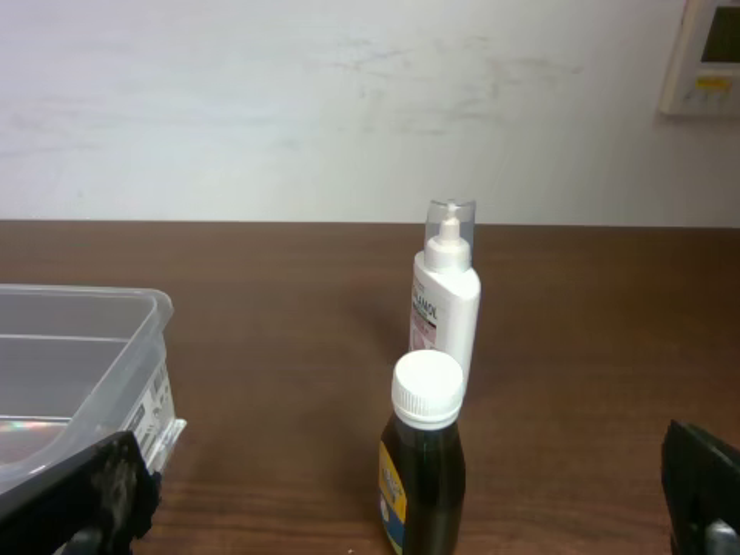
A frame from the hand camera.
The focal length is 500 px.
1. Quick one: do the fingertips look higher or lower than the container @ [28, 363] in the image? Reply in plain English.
In the image, the fingertips appear lower than the container @ [28, 363].
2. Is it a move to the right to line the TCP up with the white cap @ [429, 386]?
Yep
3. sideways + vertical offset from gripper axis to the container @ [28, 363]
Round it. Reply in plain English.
The sideways and vertical offset from the gripper's axis to the container @ [28, 363] is 24 centimetres to the left and 12 centimetres down.
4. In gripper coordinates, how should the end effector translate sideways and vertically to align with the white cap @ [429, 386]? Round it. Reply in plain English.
To center the white cap @ [429, 386] on the tool axis, the gripper moves 2 centimetres to the right and 5 centimetres down.
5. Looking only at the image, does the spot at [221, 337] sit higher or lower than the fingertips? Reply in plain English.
In the image, the spot at [221, 337] appears higher than the fingertips.
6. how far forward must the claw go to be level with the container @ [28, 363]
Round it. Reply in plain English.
To be level with the container @ [28, 363], the gripper must still advance 20 centimetres.
